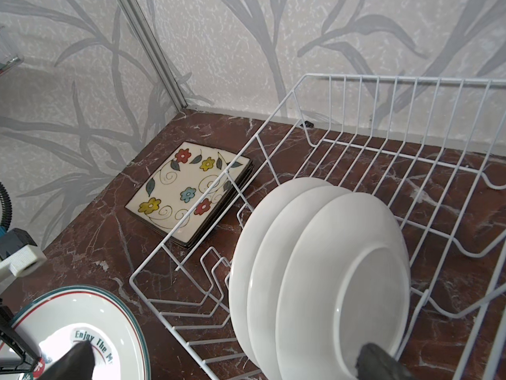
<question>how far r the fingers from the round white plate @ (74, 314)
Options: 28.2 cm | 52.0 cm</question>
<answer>28.2 cm</answer>
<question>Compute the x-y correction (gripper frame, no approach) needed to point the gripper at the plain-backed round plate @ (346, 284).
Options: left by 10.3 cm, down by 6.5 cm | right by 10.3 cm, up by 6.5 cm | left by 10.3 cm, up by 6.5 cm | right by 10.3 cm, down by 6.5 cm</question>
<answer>right by 10.3 cm, down by 6.5 cm</answer>
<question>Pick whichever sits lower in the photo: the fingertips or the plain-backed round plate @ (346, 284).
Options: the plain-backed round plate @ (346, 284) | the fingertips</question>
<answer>the fingertips</answer>
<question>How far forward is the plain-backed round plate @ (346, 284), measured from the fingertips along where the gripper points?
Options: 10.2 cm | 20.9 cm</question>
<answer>10.2 cm</answer>
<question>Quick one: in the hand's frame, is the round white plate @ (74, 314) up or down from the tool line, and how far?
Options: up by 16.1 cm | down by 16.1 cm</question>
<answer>down by 16.1 cm</answer>
